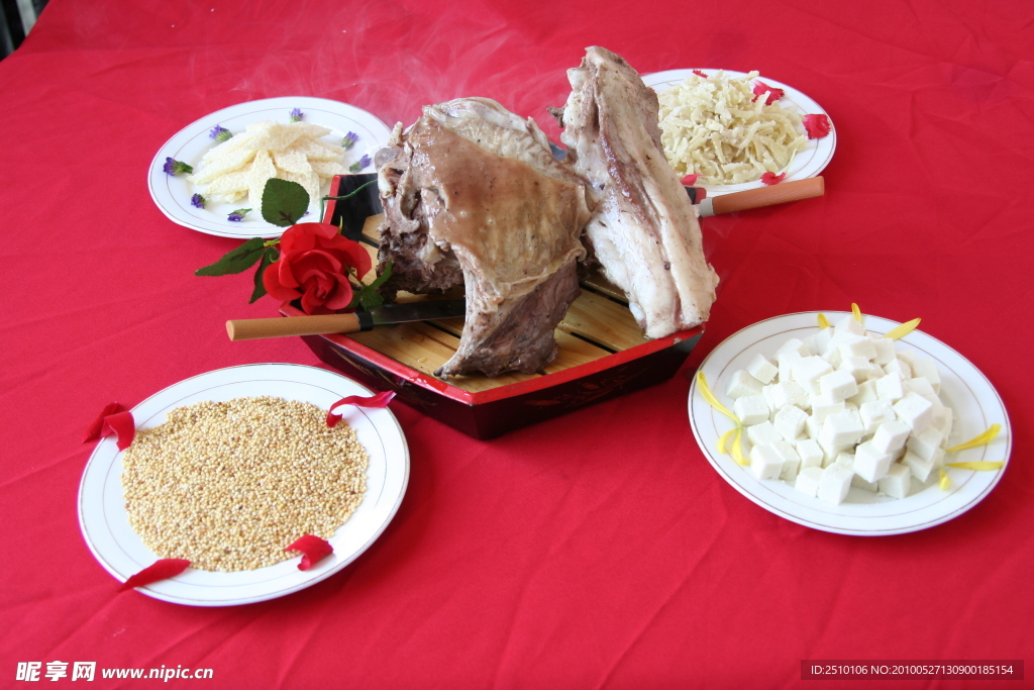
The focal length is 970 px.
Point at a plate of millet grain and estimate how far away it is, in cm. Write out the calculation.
Pixel: (243, 482)
Endpoints: (82, 522), (404, 441)
Apparent size = sqrt((404 - 82)**2 + (522 - 441)**2) = 332 px
Physical size ~ 21.1 cm
Depth = focal length * physical size / apparent size = 970 * 21.1 / 332 = 61.6 cm
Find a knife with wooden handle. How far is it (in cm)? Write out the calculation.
Pixel: (344, 319)
Endpoints: (226, 332), (464, 307)
Apparent size = sqrt((464 - 226)**2 + (332 - 307)**2) = 239 px
Physical size ~ 15.9 cm
Depth = focal length * physical size / apparent size = 970 * 15.9 / 239 = 64.5 cm
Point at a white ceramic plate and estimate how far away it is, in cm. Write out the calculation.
Pixel: (287, 572)
Endpoints: (85, 534), (404, 438)
Apparent size = sqrt((404 - 85)**2 + (534 - 438)**2) = 333 px
Physical size ~ 20.9 cm
Depth = focal length * physical size / apparent size = 970 * 20.9 / 333 = 60.9 cm
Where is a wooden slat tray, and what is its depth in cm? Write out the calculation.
Pixel: (509, 395)
Endpoints: (286, 311), (674, 374)
Apparent size = sqrt((674 - 286)**2 + (374 - 311)**2) = 393 px
Physical size ~ 26.7 cm
Depth = focal length * physical size / apparent size = 970 * 26.7 / 393 = 65.9 cm
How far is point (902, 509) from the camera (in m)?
0.579
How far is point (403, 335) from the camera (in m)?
0.713
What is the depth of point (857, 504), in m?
0.584
